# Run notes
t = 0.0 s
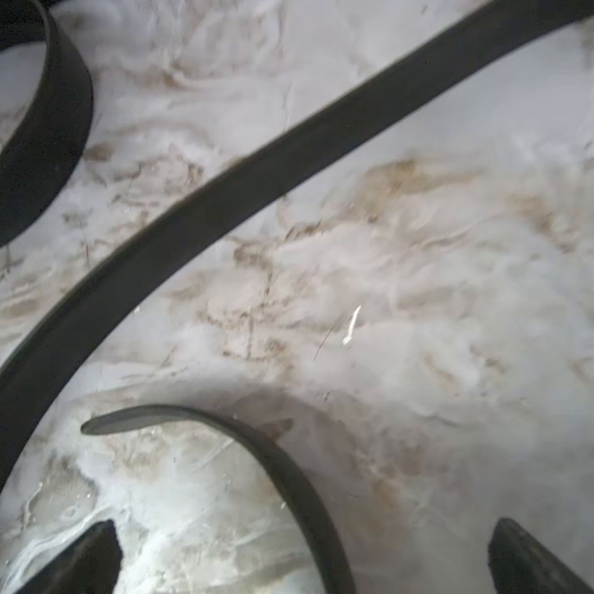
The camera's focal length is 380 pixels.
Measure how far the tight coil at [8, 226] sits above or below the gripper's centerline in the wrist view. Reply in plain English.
Roughly 3.9 cm up.
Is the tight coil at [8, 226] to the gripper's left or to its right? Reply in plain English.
My answer: left.
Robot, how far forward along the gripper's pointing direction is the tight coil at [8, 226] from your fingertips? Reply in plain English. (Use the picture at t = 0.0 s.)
It's 15.7 cm.
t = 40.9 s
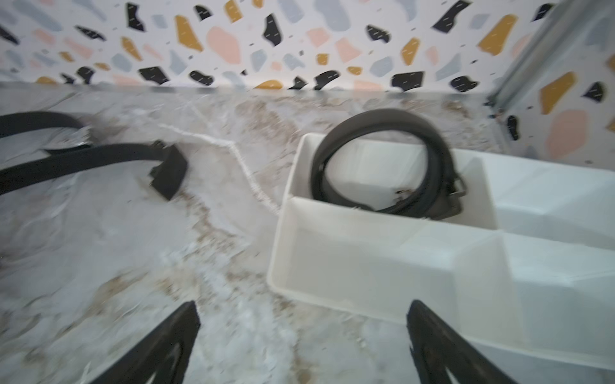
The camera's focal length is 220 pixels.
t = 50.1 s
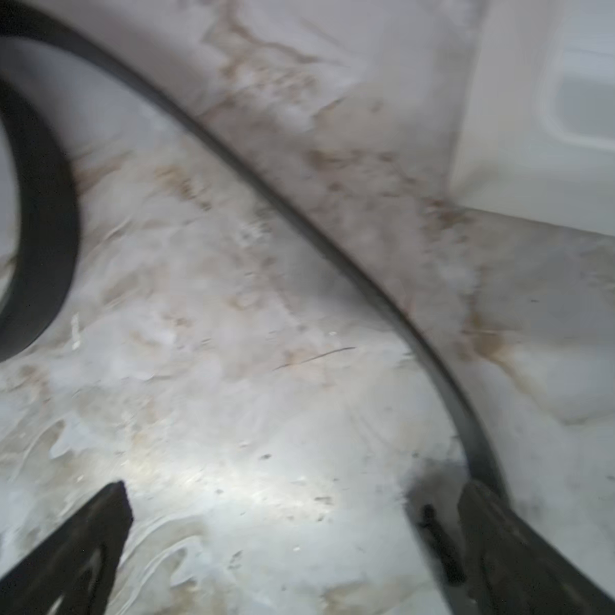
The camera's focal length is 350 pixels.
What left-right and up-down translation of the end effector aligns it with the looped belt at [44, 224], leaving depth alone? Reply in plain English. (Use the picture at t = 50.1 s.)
Roughly 11.9 cm left and 4.8 cm up.
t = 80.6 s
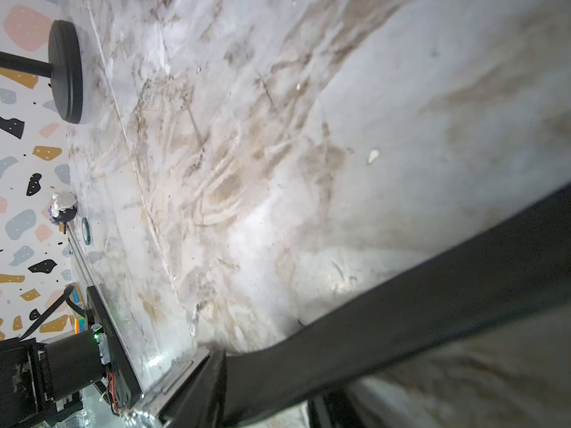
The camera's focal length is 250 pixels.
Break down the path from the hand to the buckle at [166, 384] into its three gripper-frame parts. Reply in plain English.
Roughly 5.3 cm left, 4.1 cm down and 1.7 cm forward.
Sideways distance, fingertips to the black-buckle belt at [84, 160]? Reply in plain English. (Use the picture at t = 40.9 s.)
Roughly 32.9 cm left.
